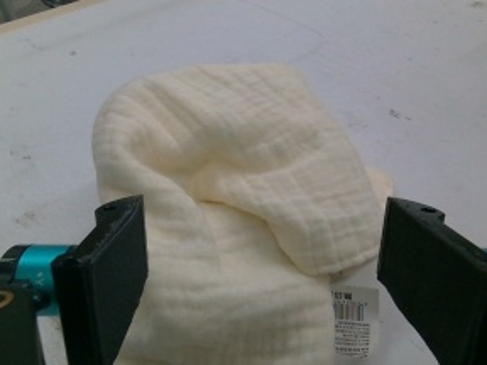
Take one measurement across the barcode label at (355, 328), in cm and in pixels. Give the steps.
Actual size ≈ 2.9 cm
Edges: (355, 286), (355, 357)
Size in the image = 357 - 286 = 71 px
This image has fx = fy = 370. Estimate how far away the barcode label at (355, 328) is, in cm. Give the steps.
Distance from the camera = focal length · actual size / size in the image = 370 · 2.9 / 71 = 15.1 cm
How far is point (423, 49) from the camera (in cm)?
32.1
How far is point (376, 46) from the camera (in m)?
0.328
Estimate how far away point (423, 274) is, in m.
0.083
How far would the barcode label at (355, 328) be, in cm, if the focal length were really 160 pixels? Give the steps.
Distance from the camera = focal length · actual size / size in the image = 160 · 2.9 / 71 = 6.5 cm
